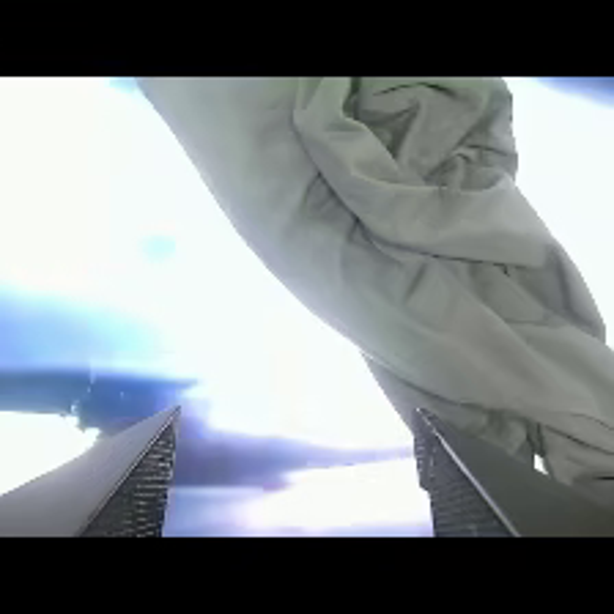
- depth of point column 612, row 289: 18.9 inches
